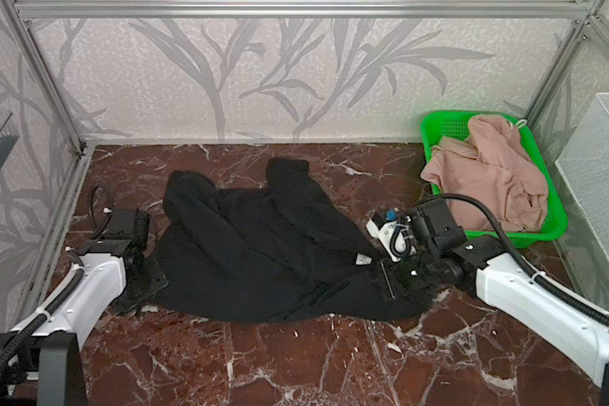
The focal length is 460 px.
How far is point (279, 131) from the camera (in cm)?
126.2
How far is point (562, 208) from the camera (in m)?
0.989
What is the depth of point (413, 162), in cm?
120.6
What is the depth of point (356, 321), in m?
0.924
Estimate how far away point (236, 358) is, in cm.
87.7
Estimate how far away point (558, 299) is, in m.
0.516
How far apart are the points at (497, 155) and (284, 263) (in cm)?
53.2
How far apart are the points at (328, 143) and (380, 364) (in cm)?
59.8
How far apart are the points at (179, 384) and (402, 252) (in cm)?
46.9
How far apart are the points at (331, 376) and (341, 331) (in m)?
0.089
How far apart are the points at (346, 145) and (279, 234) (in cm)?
33.9
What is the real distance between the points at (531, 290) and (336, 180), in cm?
65.4
